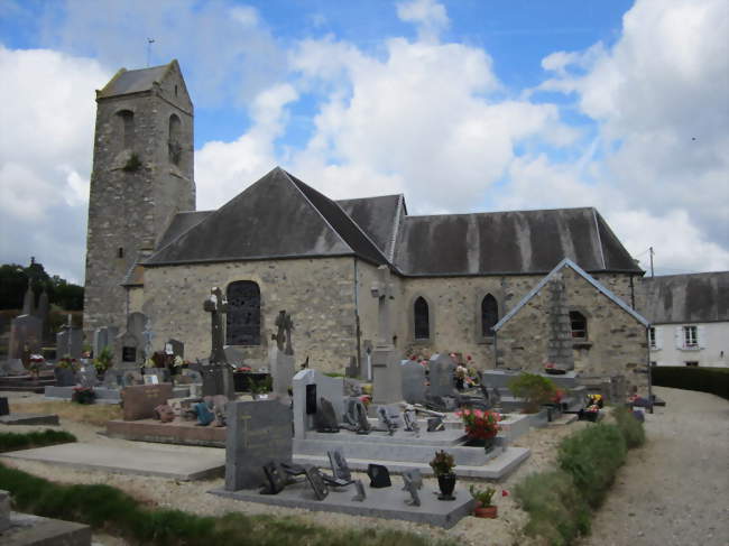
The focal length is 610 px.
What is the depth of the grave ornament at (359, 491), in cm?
625.0
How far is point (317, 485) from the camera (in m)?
6.34
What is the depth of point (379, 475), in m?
6.79
